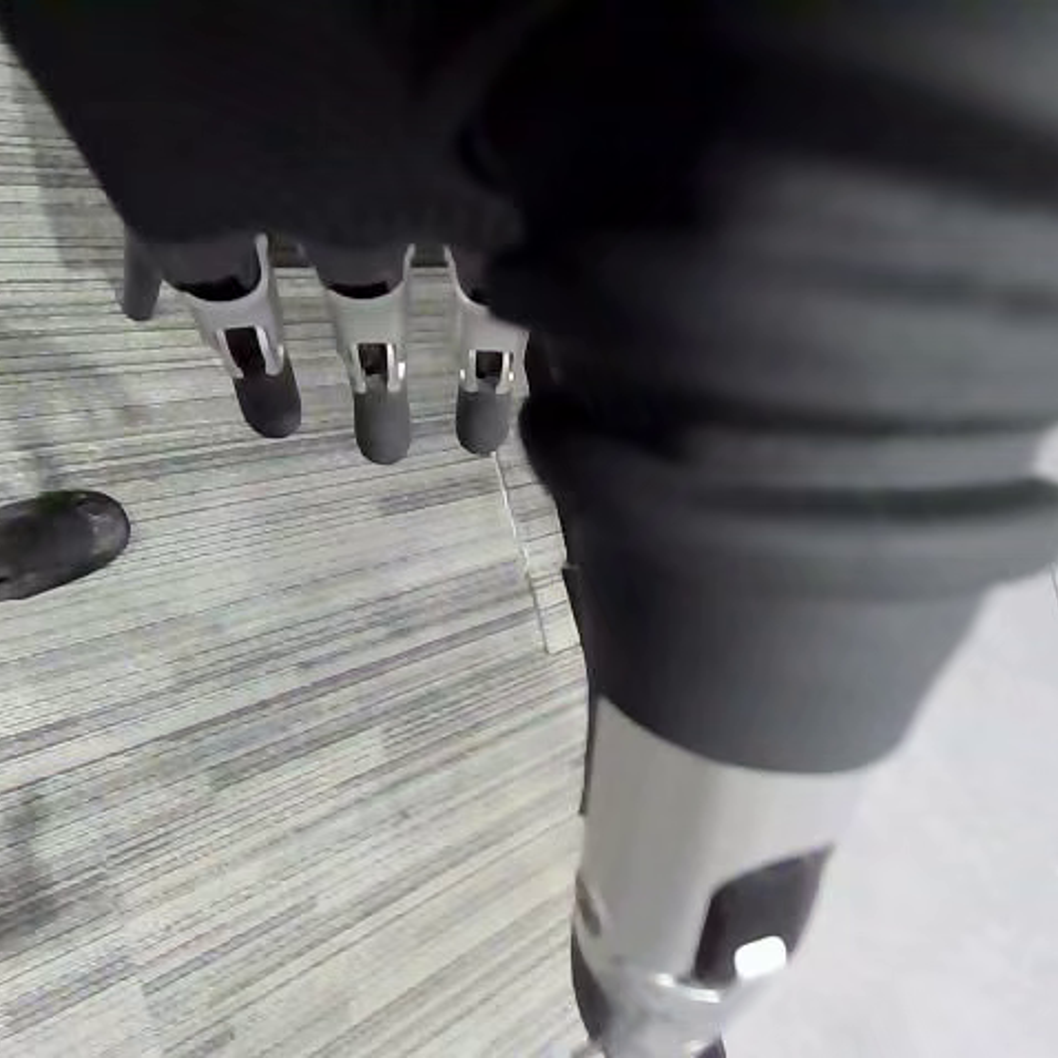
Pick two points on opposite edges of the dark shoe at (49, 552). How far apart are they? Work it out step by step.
True span ~ 7.3 cm
Edge pixels: (30, 498), (61, 585)
Span in the image = sqrt((61 - 30)**2 + (585 - 498)**2) = 92 px
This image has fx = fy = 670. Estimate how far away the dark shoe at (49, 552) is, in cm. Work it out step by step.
Distance = focal length * true span / span in the image = 670 * 7.3 / 92 = 53.2 cm
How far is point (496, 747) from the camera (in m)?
0.755
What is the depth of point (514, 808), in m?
0.763
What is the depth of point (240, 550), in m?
0.609
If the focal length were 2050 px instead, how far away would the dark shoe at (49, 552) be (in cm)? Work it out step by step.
Distance = focal length * true span / span in the image = 2050 * 7.3 / 92 = 162.7 cm
